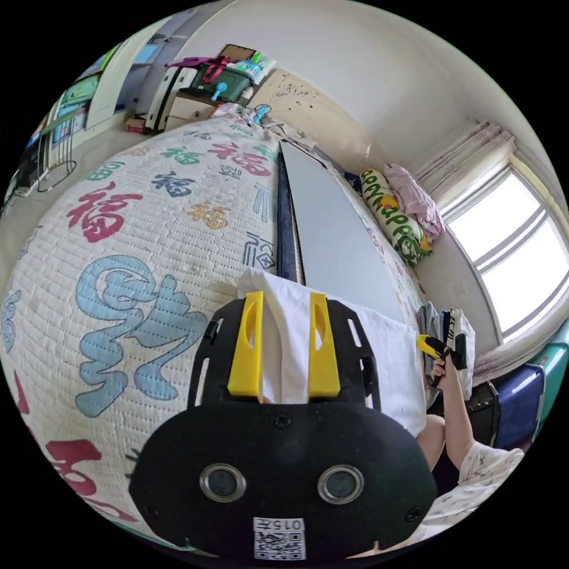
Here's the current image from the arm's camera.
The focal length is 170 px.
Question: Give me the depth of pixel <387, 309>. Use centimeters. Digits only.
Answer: 56.0

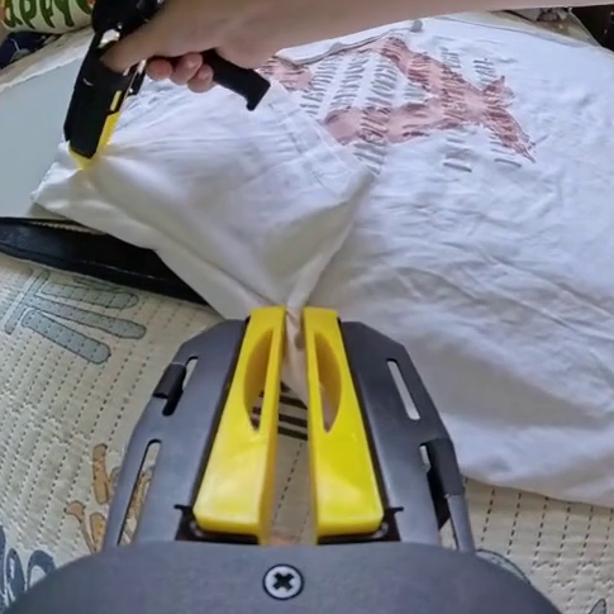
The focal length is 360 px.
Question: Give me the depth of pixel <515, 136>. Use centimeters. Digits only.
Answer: 32.3

